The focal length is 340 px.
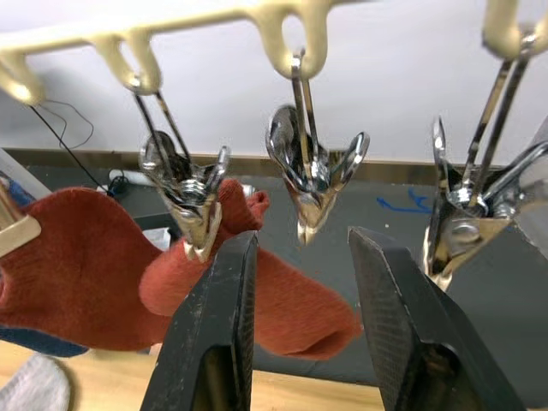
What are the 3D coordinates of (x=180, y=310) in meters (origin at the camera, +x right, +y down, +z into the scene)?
(-0.019, 0.022, 0.067)

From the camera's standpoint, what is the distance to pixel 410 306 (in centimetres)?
6.5

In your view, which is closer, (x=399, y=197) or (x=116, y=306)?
(x=116, y=306)

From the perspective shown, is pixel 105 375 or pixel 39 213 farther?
pixel 105 375

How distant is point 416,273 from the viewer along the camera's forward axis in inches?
2.84

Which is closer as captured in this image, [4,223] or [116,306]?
[4,223]

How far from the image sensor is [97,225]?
0.20 meters

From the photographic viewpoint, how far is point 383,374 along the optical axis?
0.241 feet

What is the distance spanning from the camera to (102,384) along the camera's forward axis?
0.28 m

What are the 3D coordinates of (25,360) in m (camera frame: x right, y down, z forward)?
(-0.229, 0.145, 0.305)

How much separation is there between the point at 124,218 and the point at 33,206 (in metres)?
0.06

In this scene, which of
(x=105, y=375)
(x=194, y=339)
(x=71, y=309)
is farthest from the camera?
(x=105, y=375)

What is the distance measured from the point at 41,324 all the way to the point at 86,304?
0.03 m

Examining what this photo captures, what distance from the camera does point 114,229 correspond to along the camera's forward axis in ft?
0.70

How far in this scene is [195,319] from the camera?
0.06m

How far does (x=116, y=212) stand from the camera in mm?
213

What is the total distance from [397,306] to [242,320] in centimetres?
3.1

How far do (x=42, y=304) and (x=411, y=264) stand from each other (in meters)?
0.21

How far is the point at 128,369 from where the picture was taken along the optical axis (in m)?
0.29

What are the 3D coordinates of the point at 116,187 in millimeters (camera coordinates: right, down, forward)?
(-568, -59, 1202)

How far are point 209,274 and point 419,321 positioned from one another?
0.144 ft

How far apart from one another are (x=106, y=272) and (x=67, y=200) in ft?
0.19

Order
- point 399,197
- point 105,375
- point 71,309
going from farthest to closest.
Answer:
1. point 399,197
2. point 105,375
3. point 71,309
